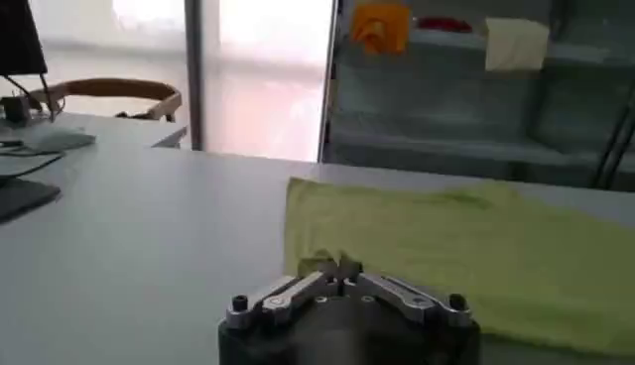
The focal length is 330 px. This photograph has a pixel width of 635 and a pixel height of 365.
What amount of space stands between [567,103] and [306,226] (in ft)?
4.425

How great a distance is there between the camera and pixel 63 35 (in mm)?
1640

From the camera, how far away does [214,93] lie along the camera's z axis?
170.7cm

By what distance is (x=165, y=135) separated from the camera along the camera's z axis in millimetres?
725

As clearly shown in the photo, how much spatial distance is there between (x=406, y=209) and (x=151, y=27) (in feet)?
5.564

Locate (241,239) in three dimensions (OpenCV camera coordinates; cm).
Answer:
(-8.9, 6.1, 37.7)

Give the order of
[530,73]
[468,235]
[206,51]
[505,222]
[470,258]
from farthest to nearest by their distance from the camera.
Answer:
[206,51] → [530,73] → [505,222] → [468,235] → [470,258]

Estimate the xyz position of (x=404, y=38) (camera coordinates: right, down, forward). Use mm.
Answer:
(272, -471, 1035)

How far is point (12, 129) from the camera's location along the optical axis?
0.643 metres

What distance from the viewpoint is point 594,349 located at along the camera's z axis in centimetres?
27.3

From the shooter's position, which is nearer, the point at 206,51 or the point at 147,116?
the point at 147,116

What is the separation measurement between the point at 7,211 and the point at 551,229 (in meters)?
0.697

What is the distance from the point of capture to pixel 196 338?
247mm

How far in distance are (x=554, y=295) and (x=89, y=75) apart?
2.118m

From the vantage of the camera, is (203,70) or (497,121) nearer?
(497,121)

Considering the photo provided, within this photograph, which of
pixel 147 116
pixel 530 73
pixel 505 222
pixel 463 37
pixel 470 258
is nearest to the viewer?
pixel 470 258

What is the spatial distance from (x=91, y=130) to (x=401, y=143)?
2.966 ft

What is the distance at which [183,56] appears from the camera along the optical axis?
1.657 meters

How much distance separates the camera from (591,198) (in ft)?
2.026

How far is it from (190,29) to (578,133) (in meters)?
1.723

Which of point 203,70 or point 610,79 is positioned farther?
point 203,70

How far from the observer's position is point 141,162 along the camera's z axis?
0.566m

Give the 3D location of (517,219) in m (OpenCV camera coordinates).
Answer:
(0.302, 0.050, 0.494)
